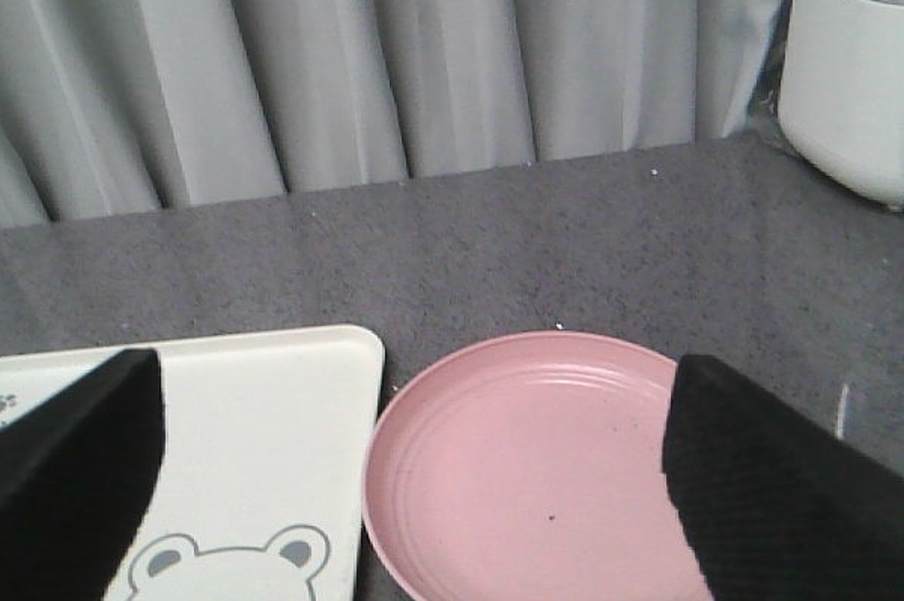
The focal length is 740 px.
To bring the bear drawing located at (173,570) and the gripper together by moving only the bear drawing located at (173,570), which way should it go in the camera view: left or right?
right
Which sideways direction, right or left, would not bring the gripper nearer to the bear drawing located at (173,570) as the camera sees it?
right
